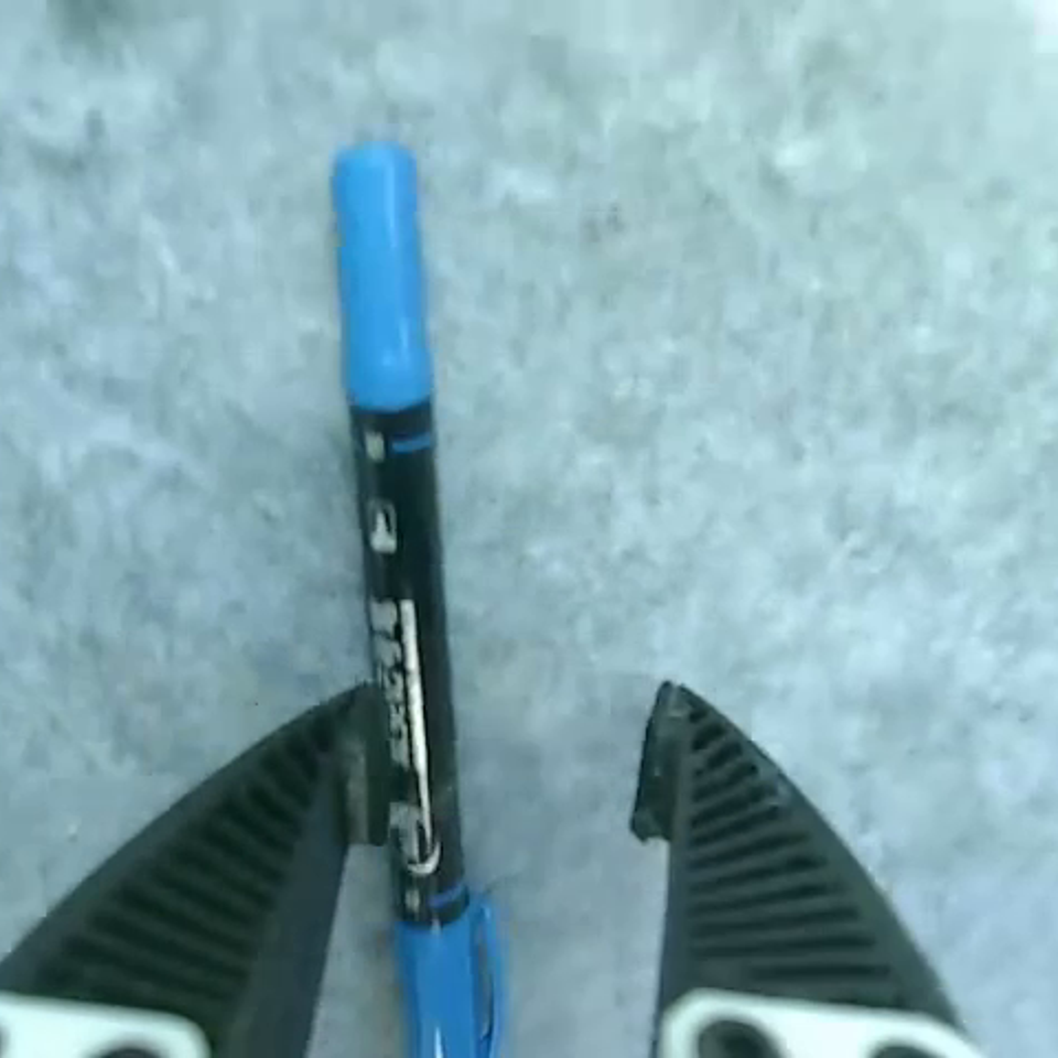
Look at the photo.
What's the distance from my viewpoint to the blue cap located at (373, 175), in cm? 10.6 cm
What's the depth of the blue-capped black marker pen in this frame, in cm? 14.2 cm
